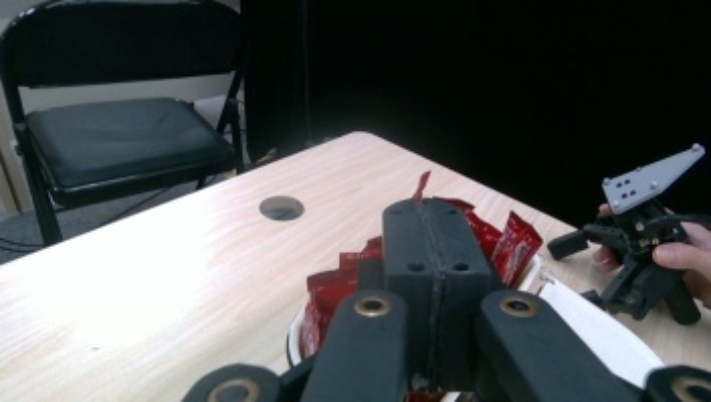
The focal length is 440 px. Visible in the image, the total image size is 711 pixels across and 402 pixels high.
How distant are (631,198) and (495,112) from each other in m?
0.819

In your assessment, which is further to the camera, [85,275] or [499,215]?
[499,215]

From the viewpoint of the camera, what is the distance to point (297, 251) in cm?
43.8

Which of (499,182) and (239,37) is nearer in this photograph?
(239,37)

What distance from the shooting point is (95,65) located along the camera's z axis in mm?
816

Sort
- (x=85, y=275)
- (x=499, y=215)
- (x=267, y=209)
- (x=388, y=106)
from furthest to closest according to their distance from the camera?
(x=388, y=106) > (x=499, y=215) > (x=267, y=209) > (x=85, y=275)

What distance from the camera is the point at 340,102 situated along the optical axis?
1.527 metres

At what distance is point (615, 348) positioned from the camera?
22.8cm

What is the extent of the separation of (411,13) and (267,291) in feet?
3.474

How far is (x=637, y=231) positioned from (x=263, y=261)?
339 millimetres

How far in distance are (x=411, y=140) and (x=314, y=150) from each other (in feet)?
2.588

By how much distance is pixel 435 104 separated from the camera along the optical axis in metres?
1.265

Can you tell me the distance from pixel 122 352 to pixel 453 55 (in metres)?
1.081

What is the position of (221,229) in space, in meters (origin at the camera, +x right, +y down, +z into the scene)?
(-0.136, 0.029, 0.450)

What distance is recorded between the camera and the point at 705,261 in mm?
352

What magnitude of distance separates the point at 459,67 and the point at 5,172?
1313mm

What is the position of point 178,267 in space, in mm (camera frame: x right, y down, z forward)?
(-157, 60, 396)

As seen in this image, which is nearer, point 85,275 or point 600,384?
point 600,384

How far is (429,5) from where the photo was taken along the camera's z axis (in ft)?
3.861

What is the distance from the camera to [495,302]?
73mm

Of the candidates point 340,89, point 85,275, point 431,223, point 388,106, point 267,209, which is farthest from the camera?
point 340,89

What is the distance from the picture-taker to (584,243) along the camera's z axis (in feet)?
1.517

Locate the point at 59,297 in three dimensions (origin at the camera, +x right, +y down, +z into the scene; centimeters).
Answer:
(-23.2, 7.6, 35.1)
